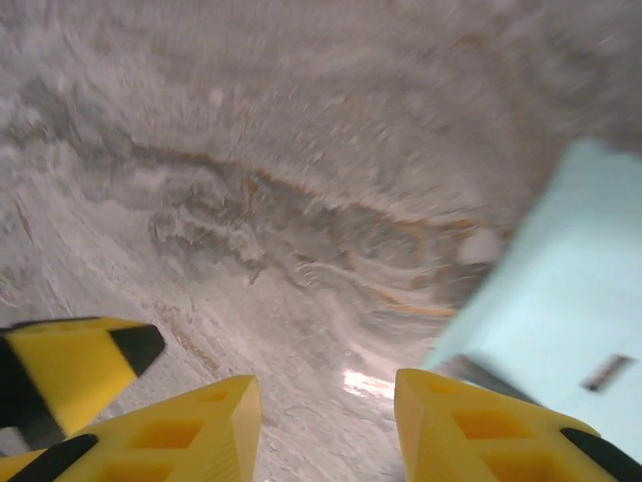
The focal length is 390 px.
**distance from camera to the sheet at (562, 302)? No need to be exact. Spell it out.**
sixteen centimetres

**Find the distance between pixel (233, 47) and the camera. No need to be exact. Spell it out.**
twenty-three centimetres

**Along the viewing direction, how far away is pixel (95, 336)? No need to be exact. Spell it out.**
eighteen centimetres

